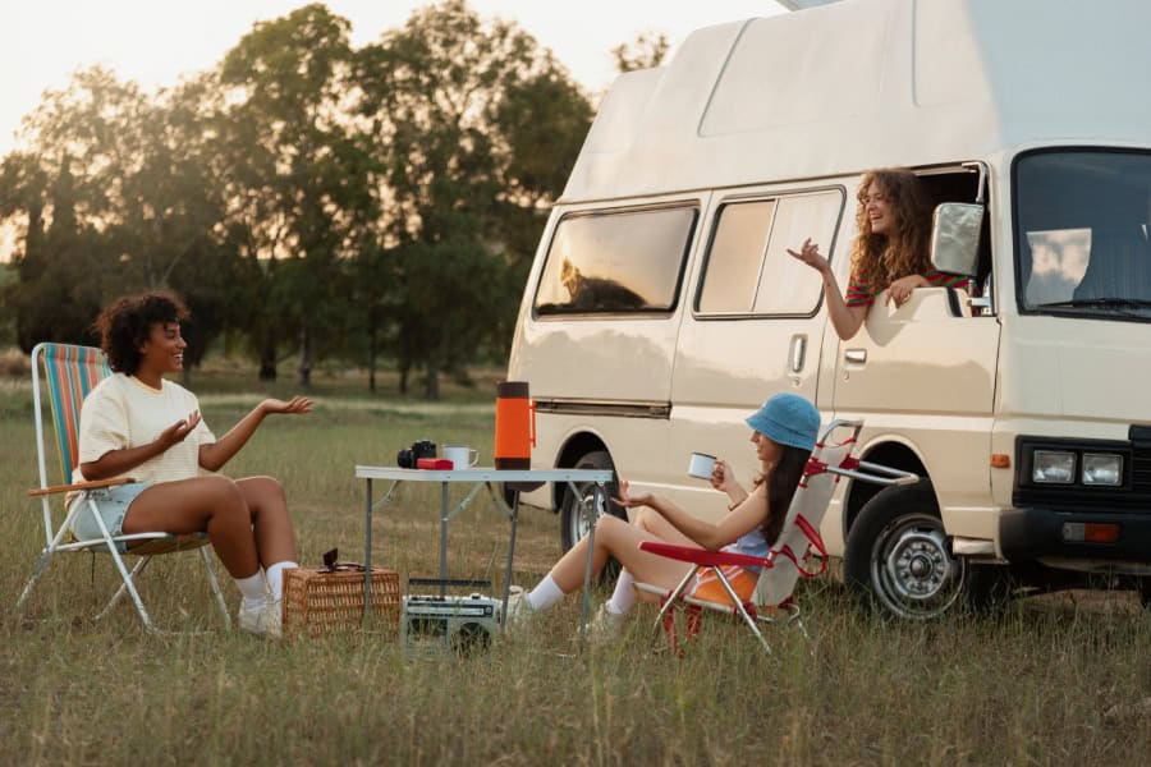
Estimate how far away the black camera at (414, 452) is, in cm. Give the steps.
Opposite edges: (397, 465), (435, 443)
Actual size parallel to the image plane ≈ 16.4 cm
Size in the image = √((435 − 397)² + (465 − 443)²) = 44 px
Focal length ≈ 1850 px
Depth = focal length × actual size / size in the image = 1850 × 16.4 / 44 = 689.5 cm
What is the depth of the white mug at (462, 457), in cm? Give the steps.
Opposite edges: (442, 454), (479, 454)
Actual size parallel to the image plane ≈ 13.3 cm
Size in the image = 479 − 442 = 37 px
Depth = focal length × actual size / size in the image = 1850 × 13.3 / 37 = 665.0 cm
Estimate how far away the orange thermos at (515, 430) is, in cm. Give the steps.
Opposite edges: (514, 381), (512, 470)
Actual size parallel to the image plane ≈ 33.6 cm
Size in the image = √((514 − 512)² + (470 − 381)²) = 89 px
Depth = focal length × actual size / size in the image = 1850 × 33.6 / 89 = 698.4 cm
